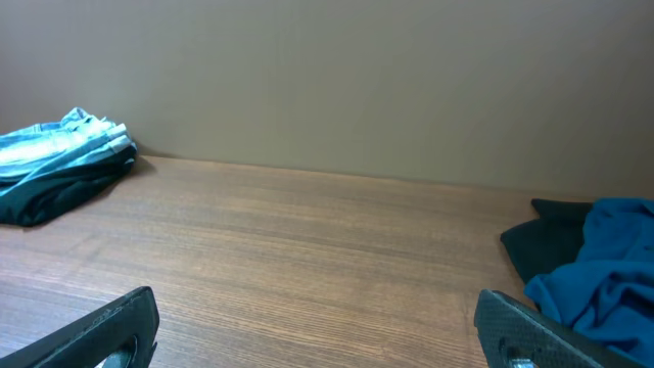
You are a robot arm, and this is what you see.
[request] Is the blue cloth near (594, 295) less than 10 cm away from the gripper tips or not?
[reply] no
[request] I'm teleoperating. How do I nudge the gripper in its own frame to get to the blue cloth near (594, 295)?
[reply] right: 22.2 cm, down: 12.6 cm, forward: 13.8 cm
